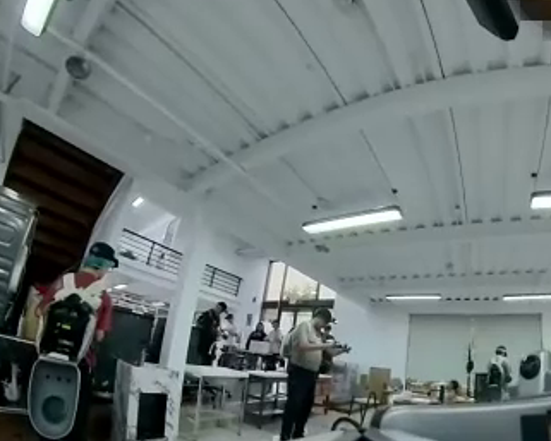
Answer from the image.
Give the depth of pixel (224, 198) relative to the camera.
(a) 360 centimeters (b) 740 centimeters (c) 3114 centimeters (d) 1518 centimeters
Answer: a
Relative to the camera, is pixel (213, 330) farther off than pixel (148, 162)?
(a) Yes (b) No
Answer: a
does pixel (495, 187) sit further than 500 centimeters away from the lens
(a) Yes (b) No
Answer: b
Give me the range from the camera to pixel (335, 206).
(a) 157 centimeters (b) 77 centimeters (c) 319 centimeters (d) 650 centimeters
Answer: c
